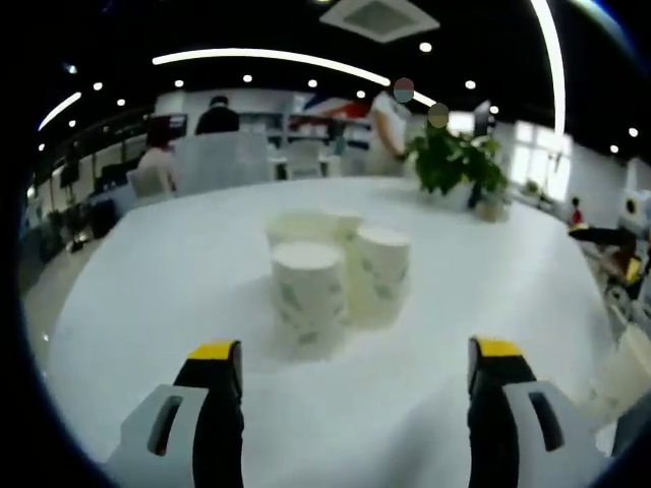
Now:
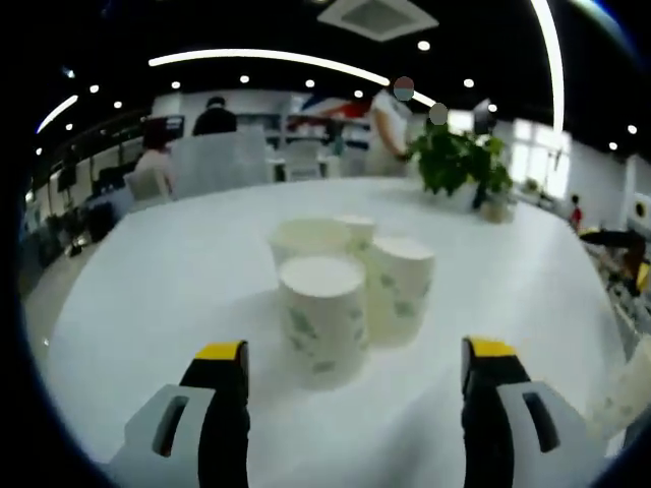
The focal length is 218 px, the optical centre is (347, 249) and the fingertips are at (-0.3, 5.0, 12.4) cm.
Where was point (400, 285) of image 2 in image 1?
[379, 269]
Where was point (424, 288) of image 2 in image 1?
[401, 273]
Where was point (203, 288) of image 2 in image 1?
[205, 278]
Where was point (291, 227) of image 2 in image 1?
[287, 218]
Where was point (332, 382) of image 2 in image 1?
[316, 356]
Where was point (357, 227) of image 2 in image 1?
[345, 219]
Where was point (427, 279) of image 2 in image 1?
[404, 264]
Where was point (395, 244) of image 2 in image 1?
[377, 233]
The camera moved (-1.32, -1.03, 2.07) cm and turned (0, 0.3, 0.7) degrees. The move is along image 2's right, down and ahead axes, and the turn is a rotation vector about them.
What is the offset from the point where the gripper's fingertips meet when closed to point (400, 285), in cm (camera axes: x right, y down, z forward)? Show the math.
Match in image 1: (379, 269)
Lens distortion: small
Without the rotation = (379, 269) rotated by (0, -0.3, -0.7) degrees = (378, 269)
Shift in x = 378 − 400 = -22 px
Pixels from centre = 378 − 347 = 31 px
Depth = (focal length × move right − pixels from centre × move ahead) ÷ shift = (218 × (-1.32) − 31 × 2.07) ÷ (-22) = (-287.76 − 64.17) ÷ (-22) = -351.93 ÷ (-22) = 16.0 cm
Right of the camera = (x − centre x) × depth ÷ focal length = (400 − 347) × 16.0 ÷ 218 = 3.9 cm
Down from the camera = (y − centre y) × depth ÷ focal length = (285 − 249) × 16.0 ÷ 218 = 2.6 cm
Offset = (right, down, depth) − fingertips = (3.9, 2.6, 16.0) − (-0.3, 5.0, 12.4) = (4.2, -2.4, 3.6) cm
Between the fingers? no
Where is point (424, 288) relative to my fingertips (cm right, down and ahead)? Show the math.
Match in image 1: (401, 273)
Lens distortion: too large to triangulate
Depth ≈ 16.3 cm
Right of the camera ≈ 6.1 cm
Down from the camera ≈ 3.0 cm
Offset = (right, down, depth) − fingertips = (6.1, 3.0, 16.3) − (-0.3, 5.0, 12.4) = (6.4, -2.0, 3.9) cm
Between the fingers? no
